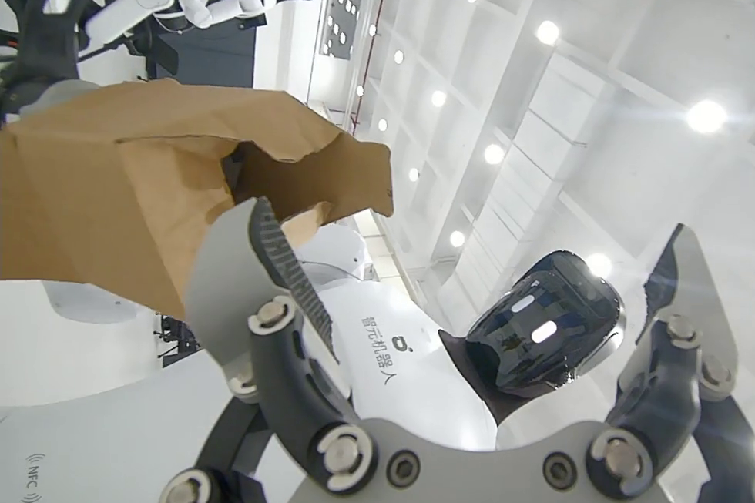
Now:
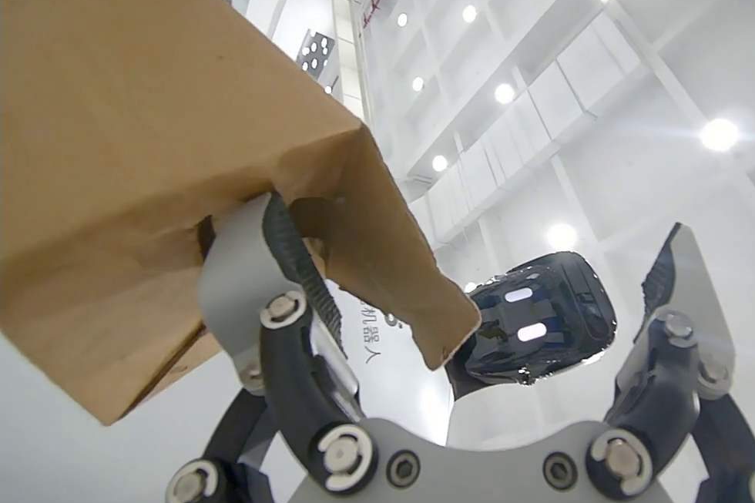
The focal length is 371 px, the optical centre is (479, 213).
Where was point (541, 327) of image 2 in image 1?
[551, 325]
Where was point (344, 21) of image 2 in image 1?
hidden
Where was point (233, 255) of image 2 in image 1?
moved
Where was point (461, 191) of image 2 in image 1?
[486, 256]
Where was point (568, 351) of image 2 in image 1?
[590, 336]
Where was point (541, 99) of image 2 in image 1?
[529, 147]
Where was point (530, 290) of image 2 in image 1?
[532, 296]
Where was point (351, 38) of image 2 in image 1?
hidden
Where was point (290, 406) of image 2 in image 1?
on the gripper
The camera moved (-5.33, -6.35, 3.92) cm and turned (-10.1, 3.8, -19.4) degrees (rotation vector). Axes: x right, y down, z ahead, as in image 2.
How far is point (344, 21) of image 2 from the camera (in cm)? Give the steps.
In image 1: hidden, so can't triangulate
Estimated depth ≈ 765.3 cm
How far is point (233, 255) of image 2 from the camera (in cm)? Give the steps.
In image 1: it moved, so can't triangulate
Estimated depth ≈ 8.2 cm
